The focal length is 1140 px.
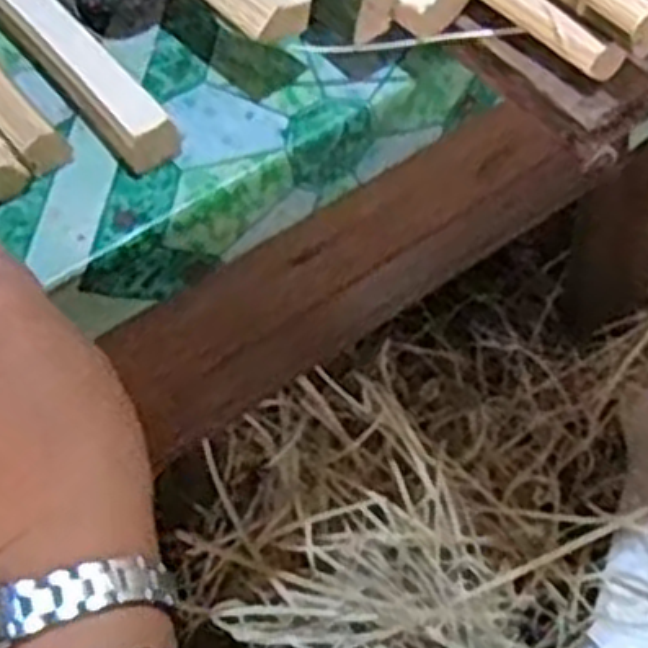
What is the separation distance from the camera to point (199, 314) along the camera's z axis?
0.457m

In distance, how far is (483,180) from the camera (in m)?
0.501

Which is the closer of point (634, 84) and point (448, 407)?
point (634, 84)

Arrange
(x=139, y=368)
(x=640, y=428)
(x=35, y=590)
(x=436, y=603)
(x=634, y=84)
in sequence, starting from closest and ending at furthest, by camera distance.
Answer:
(x=35, y=590), (x=634, y=84), (x=139, y=368), (x=436, y=603), (x=640, y=428)

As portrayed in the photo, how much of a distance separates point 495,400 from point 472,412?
1.7 centimetres

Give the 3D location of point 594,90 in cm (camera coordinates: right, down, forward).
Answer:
(9.4, -8.1, 39.5)

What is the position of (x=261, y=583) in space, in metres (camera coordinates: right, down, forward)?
(-0.034, 0.140, 0.622)

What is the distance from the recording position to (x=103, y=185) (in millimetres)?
411

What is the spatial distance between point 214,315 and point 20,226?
9.2cm

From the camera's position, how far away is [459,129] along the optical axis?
0.475 m

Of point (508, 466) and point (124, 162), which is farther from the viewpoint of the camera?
point (508, 466)

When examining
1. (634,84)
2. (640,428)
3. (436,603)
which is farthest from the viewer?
(640,428)

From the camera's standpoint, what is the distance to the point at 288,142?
42.0 centimetres

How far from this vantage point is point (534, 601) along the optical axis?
1.986 feet

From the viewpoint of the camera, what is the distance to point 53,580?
11.85 inches

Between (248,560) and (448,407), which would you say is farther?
(448,407)

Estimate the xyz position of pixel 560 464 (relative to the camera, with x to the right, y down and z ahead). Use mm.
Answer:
(146, 86, 708)

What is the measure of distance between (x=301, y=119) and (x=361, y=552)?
10.64 inches

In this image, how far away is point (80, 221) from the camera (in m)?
0.401

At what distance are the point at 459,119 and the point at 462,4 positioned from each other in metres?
0.058

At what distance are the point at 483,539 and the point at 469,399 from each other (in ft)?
0.410

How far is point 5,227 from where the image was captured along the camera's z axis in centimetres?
40.5

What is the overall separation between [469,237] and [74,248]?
0.215 m
